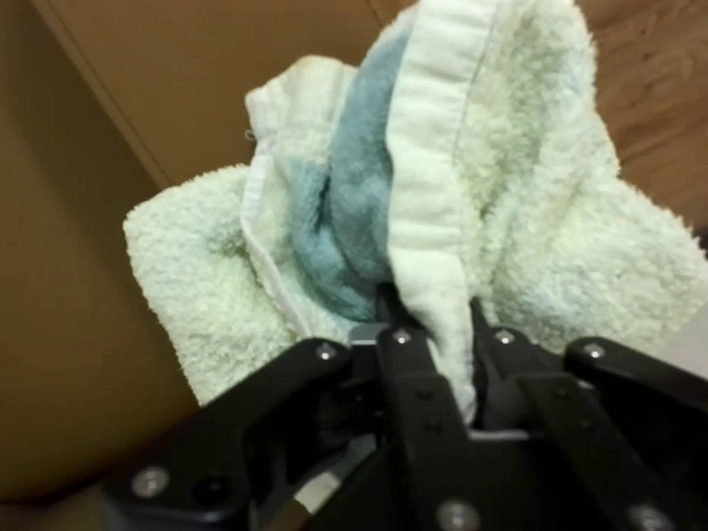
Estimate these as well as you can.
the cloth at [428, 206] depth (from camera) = 0.127 meters
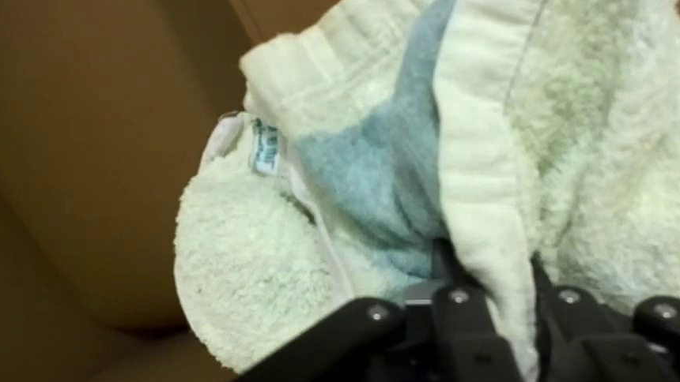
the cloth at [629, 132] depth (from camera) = 0.132 meters
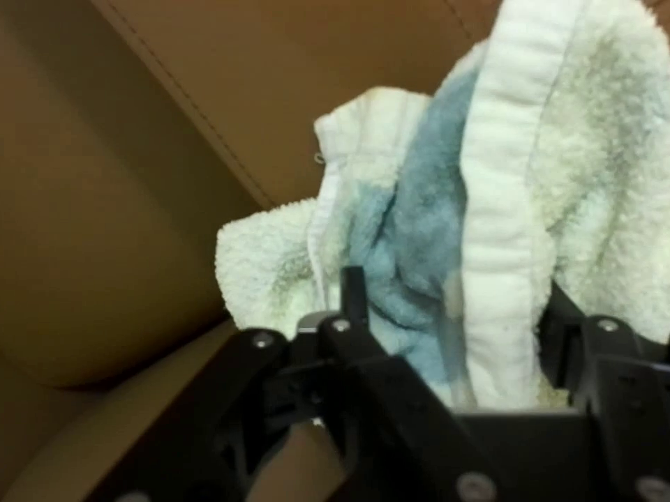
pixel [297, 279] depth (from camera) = 0.179 meters
